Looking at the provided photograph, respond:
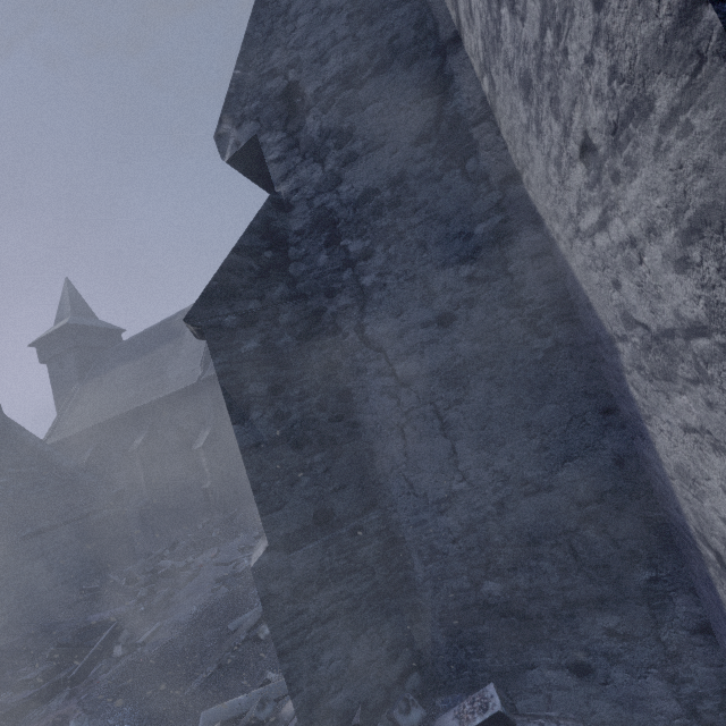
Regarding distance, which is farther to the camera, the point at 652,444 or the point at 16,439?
the point at 16,439

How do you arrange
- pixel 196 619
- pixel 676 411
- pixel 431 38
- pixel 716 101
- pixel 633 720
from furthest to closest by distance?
1. pixel 196 619
2. pixel 431 38
3. pixel 633 720
4. pixel 676 411
5. pixel 716 101

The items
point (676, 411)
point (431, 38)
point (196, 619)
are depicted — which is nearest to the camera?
point (676, 411)

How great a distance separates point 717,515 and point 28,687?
10.4 m

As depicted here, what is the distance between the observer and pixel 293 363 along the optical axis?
3941mm

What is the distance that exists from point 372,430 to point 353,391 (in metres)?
0.47

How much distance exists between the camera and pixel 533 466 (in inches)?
132

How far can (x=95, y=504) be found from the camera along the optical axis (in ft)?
47.0

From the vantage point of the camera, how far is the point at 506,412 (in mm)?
3445

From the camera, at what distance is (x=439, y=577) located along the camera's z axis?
145 inches

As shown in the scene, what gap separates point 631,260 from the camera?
1.89 meters

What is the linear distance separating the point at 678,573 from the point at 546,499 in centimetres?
109

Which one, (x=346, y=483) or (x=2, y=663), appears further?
(x=2, y=663)

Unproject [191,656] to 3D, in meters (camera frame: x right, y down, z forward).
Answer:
(-2.83, 4.82, 5.97)

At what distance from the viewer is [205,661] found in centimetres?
609

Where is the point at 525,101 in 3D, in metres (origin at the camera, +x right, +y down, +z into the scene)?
(1.12, -1.80, 2.50)

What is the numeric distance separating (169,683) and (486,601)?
501 cm

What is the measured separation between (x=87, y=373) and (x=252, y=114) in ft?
95.1

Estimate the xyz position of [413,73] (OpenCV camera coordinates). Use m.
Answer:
(0.52, -3.00, 3.75)

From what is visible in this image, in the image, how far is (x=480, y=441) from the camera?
11.6 feet

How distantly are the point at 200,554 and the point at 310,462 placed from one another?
12.8 meters

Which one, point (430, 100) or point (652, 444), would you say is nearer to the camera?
point (652, 444)

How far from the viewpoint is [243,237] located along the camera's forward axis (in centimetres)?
401
